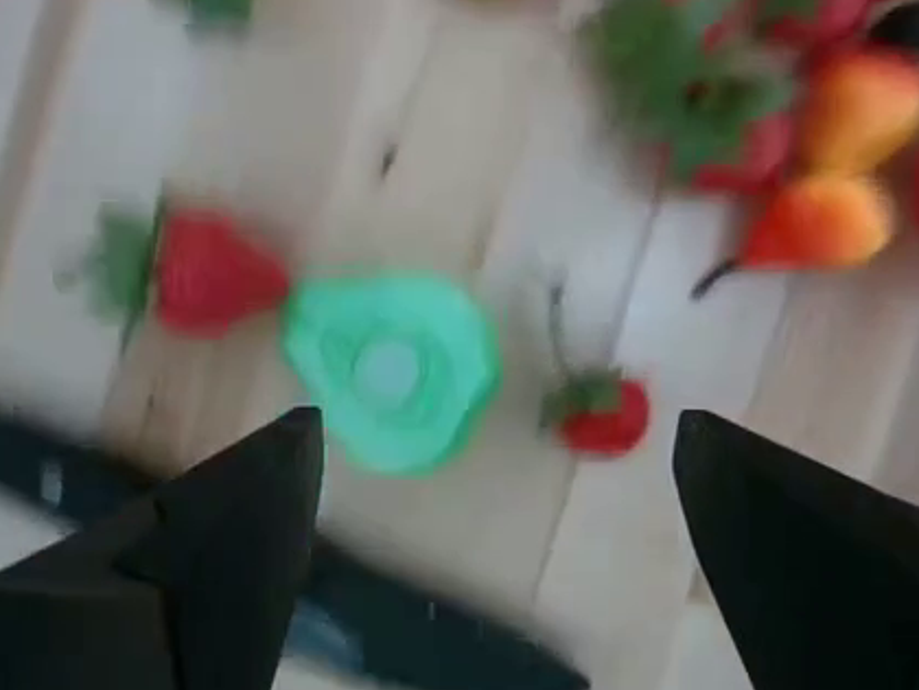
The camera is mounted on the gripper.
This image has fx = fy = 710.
Trimming the picture from its left side, which would disappear sooner: the orange pear-shaped fruit @ [823, 226] or the strawberry @ [596, 410]?
A: the strawberry
B: the orange pear-shaped fruit
Answer:
A
Rotate this image 180 degrees: would the orange pear-shaped fruit @ [823, 226] then appear lower than the strawberry @ [596, 410]?
A: yes
B: no
Answer:
A
If the items were numbered upward starting from the bottom of the picture, which of the strawberry @ [596, 410] or the orange pear-shaped fruit @ [823, 226] gets the smaller number?
A: the strawberry
B: the orange pear-shaped fruit
Answer:
A
If the orange pear-shaped fruit @ [823, 226] tows the strawberry @ [596, 410] behind it, which way is the pair heading in the image, right or left?
A: right
B: left
Answer:
A
